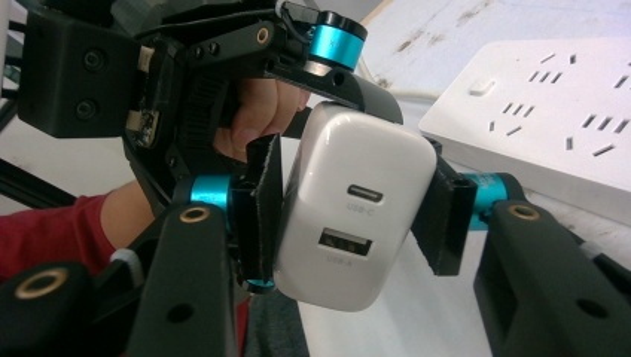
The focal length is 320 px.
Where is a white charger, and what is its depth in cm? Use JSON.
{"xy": [365, 164], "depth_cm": 8.4}
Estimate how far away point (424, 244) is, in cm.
9.4
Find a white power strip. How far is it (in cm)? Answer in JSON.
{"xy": [529, 118], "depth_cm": 17.5}
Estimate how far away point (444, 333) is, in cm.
16.7
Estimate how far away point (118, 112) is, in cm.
14.1
